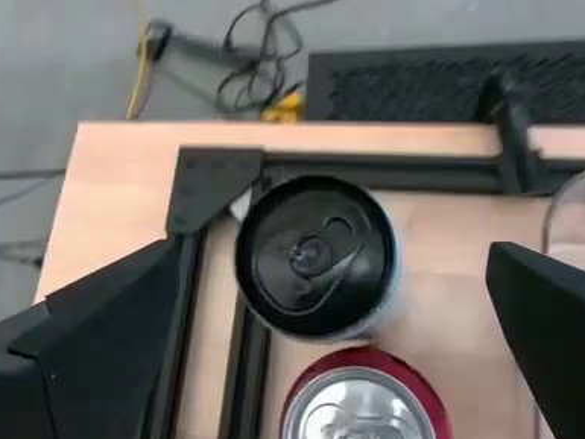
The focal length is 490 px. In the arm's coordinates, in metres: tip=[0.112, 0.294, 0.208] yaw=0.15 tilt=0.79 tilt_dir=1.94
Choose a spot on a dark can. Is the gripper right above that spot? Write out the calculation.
Dark can: pixel (315, 254)
Going straight down, the gripper lands at: (358, 304)
Error right in the image ≈ -0.014 m
Error up in the image ≈ 0.016 m
Image right, in the arm's axes = (cos(yaw), sin(yaw)) = (cos(0.15), sin(0.15)) = (0.989, 0.149)
Image up, in the arm's axes = (-sin(yaw), cos(yaw)) = (-0.149, 0.989)
Move = error right * image right + error up * image up = -0.014 * (0.989, 0.149) + 0.016 * (-0.149, 0.989) = (-0.016, 0.014) m
New position = tip + move = (0.112, 0.294) + (-0.016, 0.014) = (0.096, 0.308) m
Distance to move = sqrt((-0.016)^2 + 0.014^2) = 0.021 m
Lined up (within 0.02 m)? 0.021 >= 0.02, so no
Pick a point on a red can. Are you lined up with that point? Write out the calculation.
Red can: pixel (363, 403)
Going straight down, the gripper lands at: (358, 304)
Error right in the image ≈ -0.003 m
Error up in the image ≈ -0.030 m
Image right, in the arm's axes = (cos(yaw), sin(yaw)) = (cos(0.15), sin(0.15)) = (0.989, 0.149)
Image up, in the arm's axes = (-sin(yaw), cos(yaw)) = (-0.149, 0.989)
Move = error right * image right + error up * image up = -0.003 * (0.989, 0.149) + (-0.030) * (-0.149, 0.989) = (0.002, -0.030) m
New position = tip + move = (0.112, 0.294) + (0.002, -0.030) = (0.114, 0.264) m
Distance to move = sqrt(0.002^2 + (-0.030)^2) = 0.030 m
Lined up (within 0.02 m)? 0.030 >= 0.02, so no
